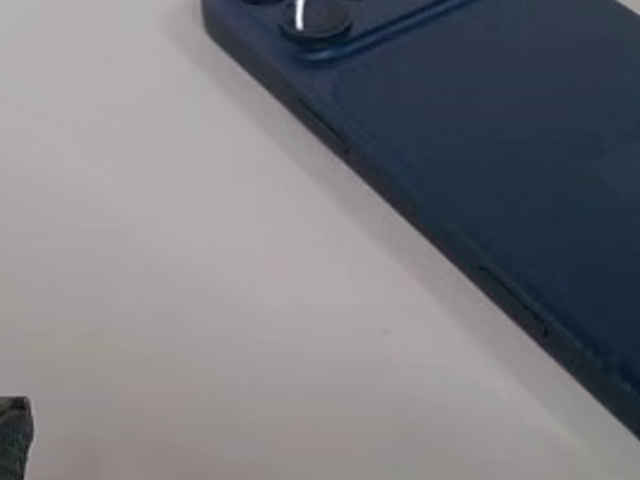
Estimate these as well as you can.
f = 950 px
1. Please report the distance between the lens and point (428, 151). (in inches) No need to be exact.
7 inches
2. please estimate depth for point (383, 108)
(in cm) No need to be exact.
19 centimetres
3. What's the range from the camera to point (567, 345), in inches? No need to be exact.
6 inches
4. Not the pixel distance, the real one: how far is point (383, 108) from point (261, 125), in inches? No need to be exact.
1 inch
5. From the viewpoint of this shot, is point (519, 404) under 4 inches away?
no
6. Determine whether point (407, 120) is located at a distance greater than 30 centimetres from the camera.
no
